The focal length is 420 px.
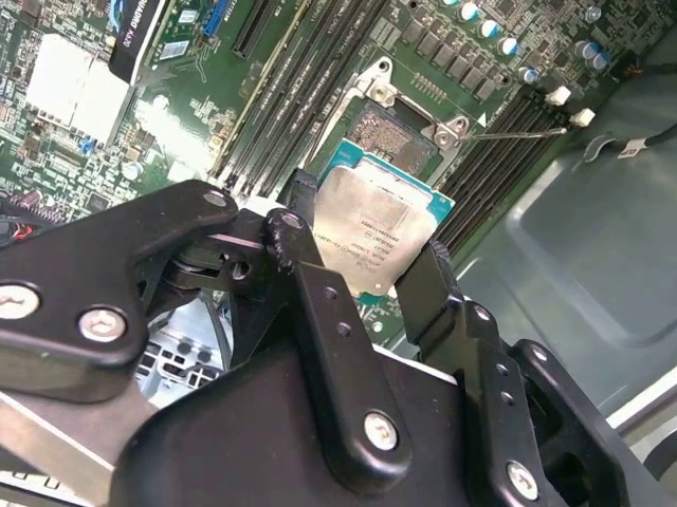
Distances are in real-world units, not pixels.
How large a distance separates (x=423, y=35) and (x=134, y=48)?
0.469 ft

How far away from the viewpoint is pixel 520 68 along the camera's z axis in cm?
23.1

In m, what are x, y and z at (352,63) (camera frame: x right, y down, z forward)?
(0.009, -0.102, 0.227)

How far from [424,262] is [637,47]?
19.5 cm

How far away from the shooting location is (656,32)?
226 millimetres

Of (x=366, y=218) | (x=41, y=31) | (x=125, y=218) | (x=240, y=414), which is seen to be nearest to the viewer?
(x=240, y=414)

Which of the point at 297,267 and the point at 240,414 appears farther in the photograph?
the point at 297,267

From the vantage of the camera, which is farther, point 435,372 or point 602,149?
point 602,149

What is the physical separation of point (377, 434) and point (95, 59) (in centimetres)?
23.7

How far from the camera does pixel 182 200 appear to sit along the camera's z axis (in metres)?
0.100

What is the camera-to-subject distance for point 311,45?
0.725 ft

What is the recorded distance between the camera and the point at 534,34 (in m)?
0.224

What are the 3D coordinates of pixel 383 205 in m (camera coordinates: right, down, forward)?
(0.016, -0.015, 0.143)

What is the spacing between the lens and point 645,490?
0.084 m

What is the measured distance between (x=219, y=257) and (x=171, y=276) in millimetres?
12

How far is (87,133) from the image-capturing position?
0.233m

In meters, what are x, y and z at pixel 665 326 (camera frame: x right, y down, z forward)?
(0.121, 0.028, 0.152)

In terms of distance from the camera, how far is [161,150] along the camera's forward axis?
0.246 meters

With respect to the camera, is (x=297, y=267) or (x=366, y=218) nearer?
(x=297, y=267)

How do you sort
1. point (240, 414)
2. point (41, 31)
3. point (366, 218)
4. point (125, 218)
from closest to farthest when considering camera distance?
1. point (240, 414)
2. point (125, 218)
3. point (366, 218)
4. point (41, 31)

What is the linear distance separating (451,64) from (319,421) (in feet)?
0.706

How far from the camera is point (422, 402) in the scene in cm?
8.3

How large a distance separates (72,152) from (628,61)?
1.060 feet
